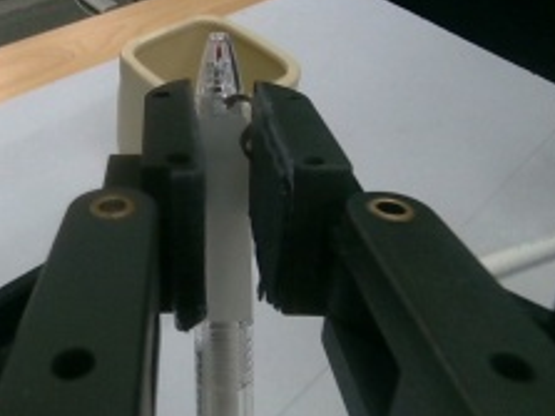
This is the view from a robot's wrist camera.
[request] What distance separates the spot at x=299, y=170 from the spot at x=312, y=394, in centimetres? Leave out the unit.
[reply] 23.0
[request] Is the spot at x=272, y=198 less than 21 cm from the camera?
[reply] Yes
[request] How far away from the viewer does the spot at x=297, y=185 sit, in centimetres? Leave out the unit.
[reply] 8.5
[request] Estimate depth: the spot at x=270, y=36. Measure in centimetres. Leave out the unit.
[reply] 52.5
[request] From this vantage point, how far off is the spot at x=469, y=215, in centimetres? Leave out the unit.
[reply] 41.1
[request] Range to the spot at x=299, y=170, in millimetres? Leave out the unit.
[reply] 84
